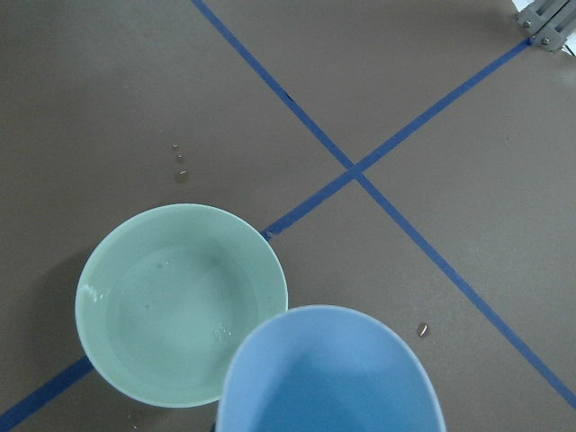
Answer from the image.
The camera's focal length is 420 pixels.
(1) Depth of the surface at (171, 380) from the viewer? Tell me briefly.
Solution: Measured from the camera, the surface at (171, 380) is 25.4 cm away.
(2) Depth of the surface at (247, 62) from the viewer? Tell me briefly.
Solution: Measured from the camera, the surface at (247, 62) is 39.5 cm away.
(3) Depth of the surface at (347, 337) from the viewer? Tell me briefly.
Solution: Measured from the camera, the surface at (347, 337) is 15.6 cm away.
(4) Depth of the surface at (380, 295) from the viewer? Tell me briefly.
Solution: Measured from the camera, the surface at (380, 295) is 32.5 cm away.
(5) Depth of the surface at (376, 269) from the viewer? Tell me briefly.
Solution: Measured from the camera, the surface at (376, 269) is 33.4 cm away.
